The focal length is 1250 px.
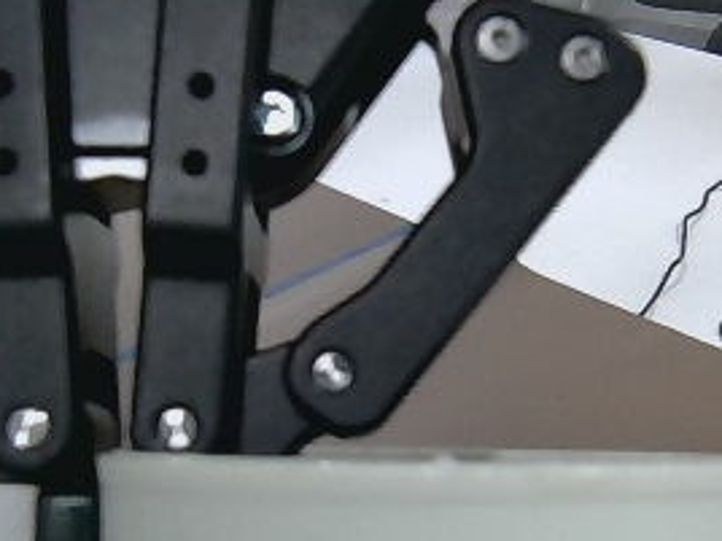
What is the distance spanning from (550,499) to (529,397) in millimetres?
535

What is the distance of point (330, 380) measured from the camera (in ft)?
0.519

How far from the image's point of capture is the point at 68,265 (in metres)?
0.159

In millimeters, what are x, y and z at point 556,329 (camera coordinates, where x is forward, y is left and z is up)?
(693, -109, -33)

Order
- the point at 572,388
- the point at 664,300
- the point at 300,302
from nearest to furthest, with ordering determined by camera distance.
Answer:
the point at 572,388, the point at 300,302, the point at 664,300

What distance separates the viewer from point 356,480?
0.346 ft

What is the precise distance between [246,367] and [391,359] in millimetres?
19

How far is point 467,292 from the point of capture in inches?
6.25

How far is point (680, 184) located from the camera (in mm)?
1119

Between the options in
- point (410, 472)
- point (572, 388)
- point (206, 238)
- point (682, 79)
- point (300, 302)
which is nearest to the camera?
point (410, 472)

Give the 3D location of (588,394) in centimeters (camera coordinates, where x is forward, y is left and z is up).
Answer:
(63.3, -11.7, -6.3)

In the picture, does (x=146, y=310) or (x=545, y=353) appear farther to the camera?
(x=545, y=353)

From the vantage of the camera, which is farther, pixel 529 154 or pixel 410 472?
pixel 529 154

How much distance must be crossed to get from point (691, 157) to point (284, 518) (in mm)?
1112

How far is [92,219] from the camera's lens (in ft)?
0.550

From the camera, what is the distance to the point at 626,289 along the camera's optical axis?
95.1 centimetres

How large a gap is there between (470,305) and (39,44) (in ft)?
0.203

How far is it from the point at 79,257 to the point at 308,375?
0.033 m

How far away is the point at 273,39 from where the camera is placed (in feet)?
0.535

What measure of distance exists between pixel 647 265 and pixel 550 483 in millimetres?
900

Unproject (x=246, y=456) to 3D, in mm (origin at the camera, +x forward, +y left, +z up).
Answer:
(159, 15, -24)

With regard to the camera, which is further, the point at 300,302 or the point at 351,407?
the point at 300,302

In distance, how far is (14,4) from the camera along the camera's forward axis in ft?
0.519
